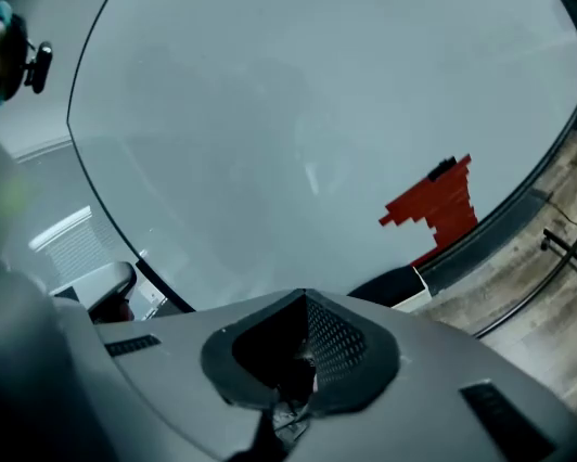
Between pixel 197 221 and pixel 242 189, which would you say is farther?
pixel 197 221

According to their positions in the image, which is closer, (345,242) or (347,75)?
(347,75)

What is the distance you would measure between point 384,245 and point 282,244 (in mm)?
115

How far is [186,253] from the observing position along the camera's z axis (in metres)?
0.235

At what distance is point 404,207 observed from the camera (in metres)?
0.137

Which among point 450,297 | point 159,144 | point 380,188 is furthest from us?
point 450,297

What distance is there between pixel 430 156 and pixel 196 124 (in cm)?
23.0

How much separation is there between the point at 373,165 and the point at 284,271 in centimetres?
16.0

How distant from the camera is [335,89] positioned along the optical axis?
9.9 centimetres

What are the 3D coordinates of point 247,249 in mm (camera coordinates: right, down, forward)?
(-50, 24, 203)

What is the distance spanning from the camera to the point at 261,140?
134 mm

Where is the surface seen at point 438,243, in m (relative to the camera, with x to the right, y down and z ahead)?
(0.170, 0.019, 0.143)

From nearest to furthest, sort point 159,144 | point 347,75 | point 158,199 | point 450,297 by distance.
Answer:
1. point 347,75
2. point 159,144
3. point 158,199
4. point 450,297

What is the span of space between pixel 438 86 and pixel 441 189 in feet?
0.319

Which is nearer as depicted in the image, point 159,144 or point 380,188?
point 380,188

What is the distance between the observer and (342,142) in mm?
121

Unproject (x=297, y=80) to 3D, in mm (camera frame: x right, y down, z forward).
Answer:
(5, -122, 102)

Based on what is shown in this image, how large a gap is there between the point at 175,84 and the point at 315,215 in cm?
21.1

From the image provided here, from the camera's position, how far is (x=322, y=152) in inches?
5.06

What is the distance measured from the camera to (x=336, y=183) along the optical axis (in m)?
0.140

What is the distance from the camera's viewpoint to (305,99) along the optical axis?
0.109 meters

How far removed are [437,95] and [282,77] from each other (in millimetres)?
136

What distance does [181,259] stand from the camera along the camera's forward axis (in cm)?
24.6
